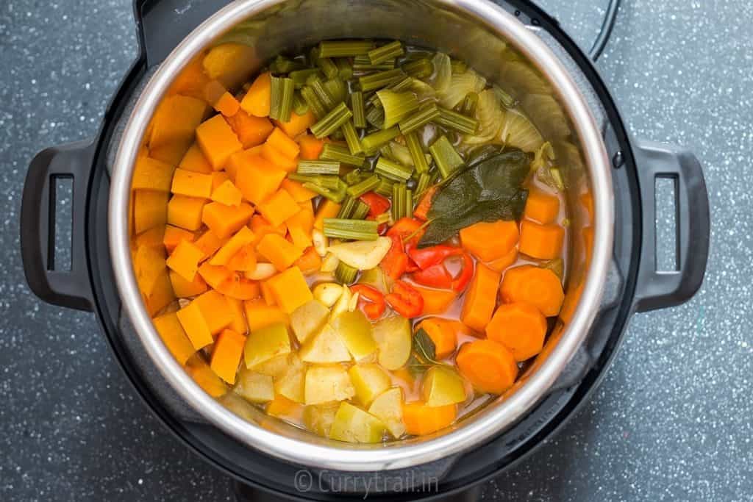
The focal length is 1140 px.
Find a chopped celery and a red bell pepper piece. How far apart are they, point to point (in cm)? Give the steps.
Chopped celery: pixel (351, 228), depth ≈ 55.6 cm
Red bell pepper piece: pixel (395, 259), depth ≈ 56.1 cm
Difference across the image ≈ 2.6 cm
Depth difference = 56.1 - 55.6 = 0.5 cm
Distance = √(difference across the image² + depth difference²) = √(2.6² + 0.5²) = 2.6 cm
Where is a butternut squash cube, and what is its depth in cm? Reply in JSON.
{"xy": [217, 142], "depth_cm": 54.1}
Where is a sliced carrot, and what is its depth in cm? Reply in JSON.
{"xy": [480, 298], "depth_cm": 54.8}
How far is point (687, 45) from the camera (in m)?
0.600
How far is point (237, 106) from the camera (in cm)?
54.9
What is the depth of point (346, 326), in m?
0.549
